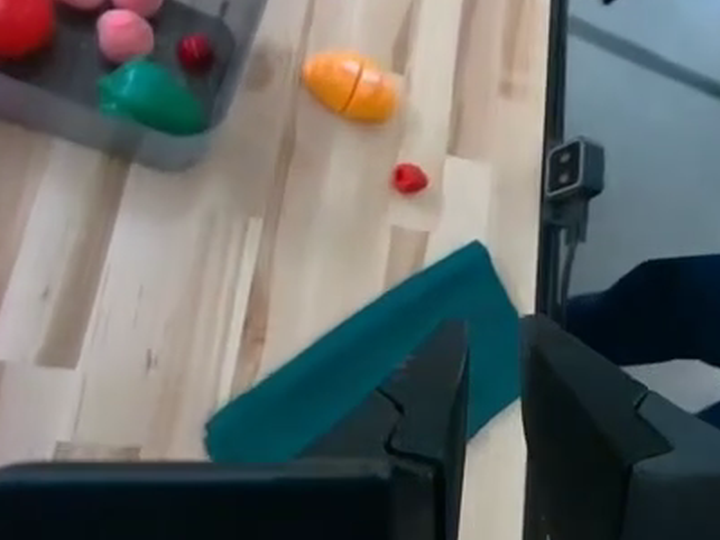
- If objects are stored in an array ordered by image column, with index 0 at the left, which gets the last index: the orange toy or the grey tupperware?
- The orange toy
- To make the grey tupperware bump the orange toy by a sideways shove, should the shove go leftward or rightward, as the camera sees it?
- Rightward
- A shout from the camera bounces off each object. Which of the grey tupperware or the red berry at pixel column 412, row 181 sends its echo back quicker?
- The grey tupperware
